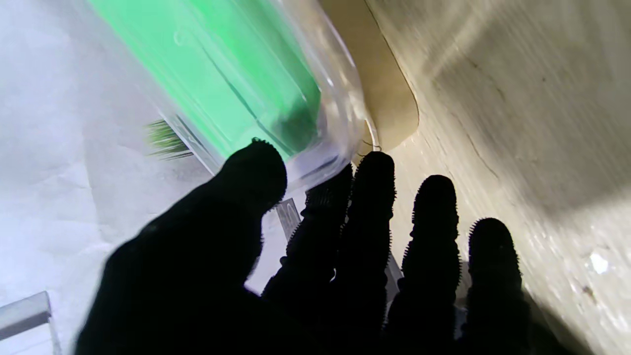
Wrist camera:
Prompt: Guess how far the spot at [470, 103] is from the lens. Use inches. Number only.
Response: 5.6

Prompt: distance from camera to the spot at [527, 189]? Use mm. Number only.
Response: 129

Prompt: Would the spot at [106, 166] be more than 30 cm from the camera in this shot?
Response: yes

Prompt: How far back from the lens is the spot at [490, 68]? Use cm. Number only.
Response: 12.2

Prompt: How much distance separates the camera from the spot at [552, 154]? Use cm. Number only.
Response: 11.1

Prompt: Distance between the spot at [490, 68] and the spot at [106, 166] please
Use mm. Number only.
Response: 597

